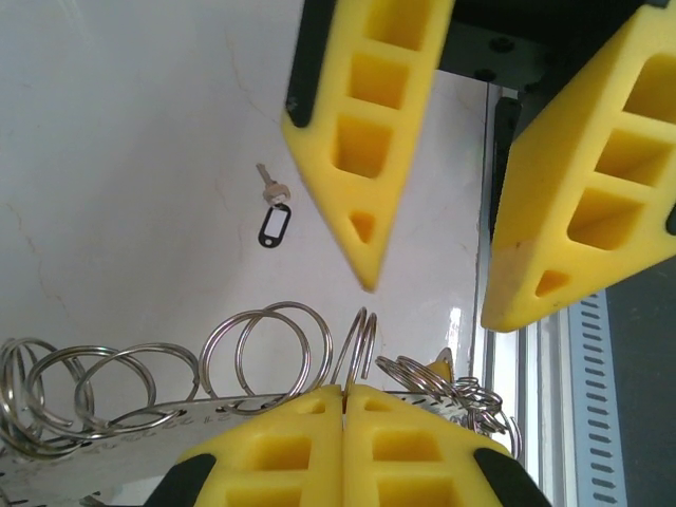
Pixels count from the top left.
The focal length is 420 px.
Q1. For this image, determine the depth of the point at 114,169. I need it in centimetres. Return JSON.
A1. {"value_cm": 40}

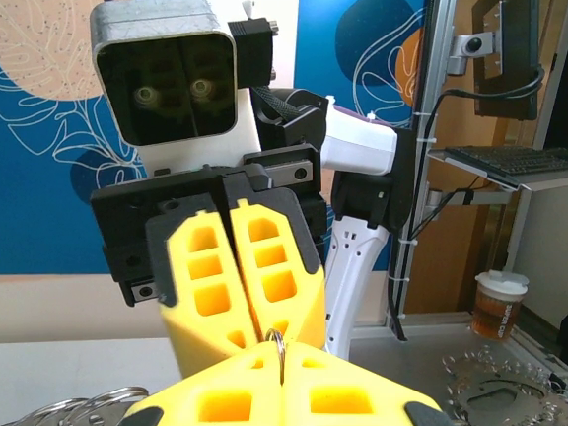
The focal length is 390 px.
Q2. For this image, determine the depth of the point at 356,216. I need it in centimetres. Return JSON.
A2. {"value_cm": 48}

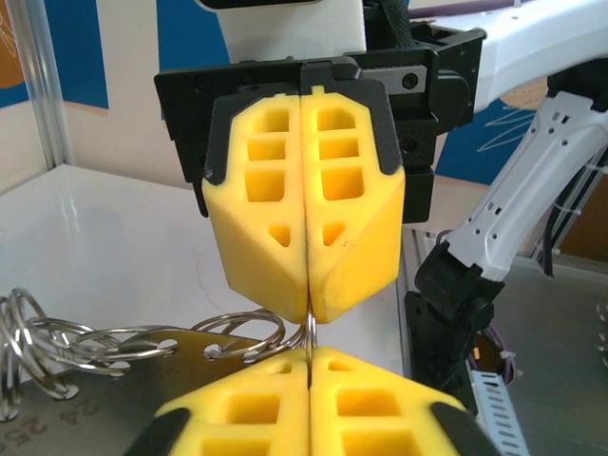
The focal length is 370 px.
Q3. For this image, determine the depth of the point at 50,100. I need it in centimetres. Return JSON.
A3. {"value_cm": 73}

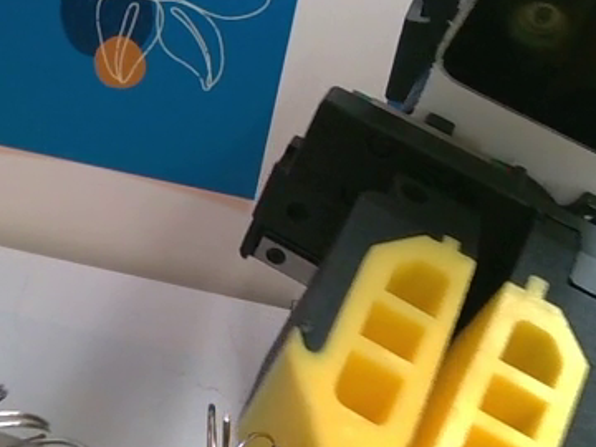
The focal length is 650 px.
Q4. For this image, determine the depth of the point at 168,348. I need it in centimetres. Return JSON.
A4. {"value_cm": 70}

